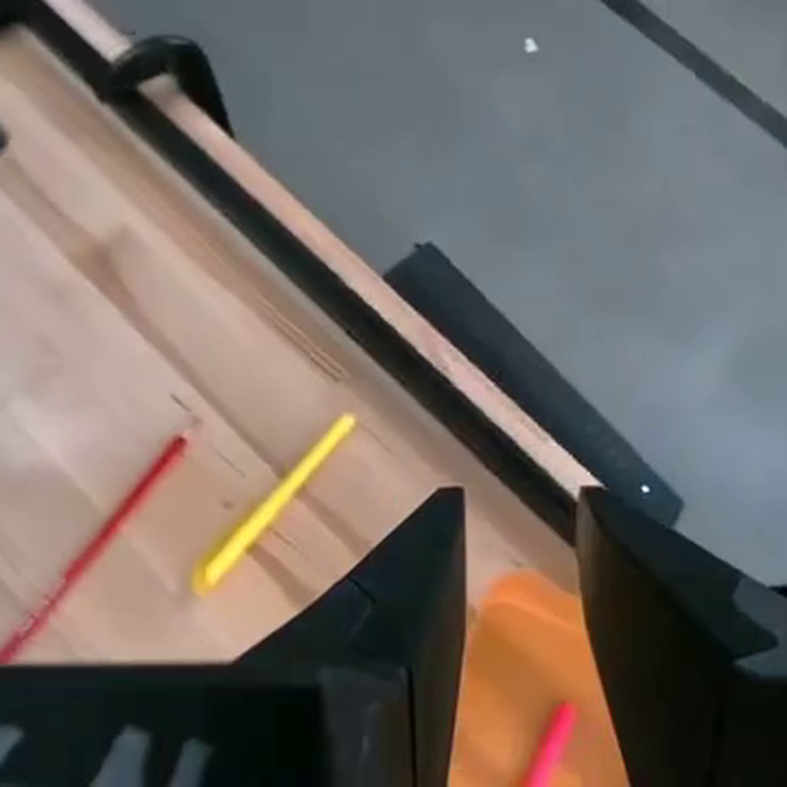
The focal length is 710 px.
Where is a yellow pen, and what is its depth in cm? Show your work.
Pixel: (224, 556)
Edge pixels: (194, 589), (355, 419)
Size in pixels = sqrt((355 - 194)^2 + (589 - 419)^2) = 234 px
Real size: about 13.9 cm
Depth = focal length * real size / size in pixels = 710 * 13.9 / 234 = 42.2 cm
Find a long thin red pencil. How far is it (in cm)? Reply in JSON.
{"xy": [25, 632], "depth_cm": 39.4}
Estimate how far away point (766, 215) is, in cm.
163.9
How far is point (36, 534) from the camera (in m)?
0.415
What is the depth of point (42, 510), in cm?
42.0
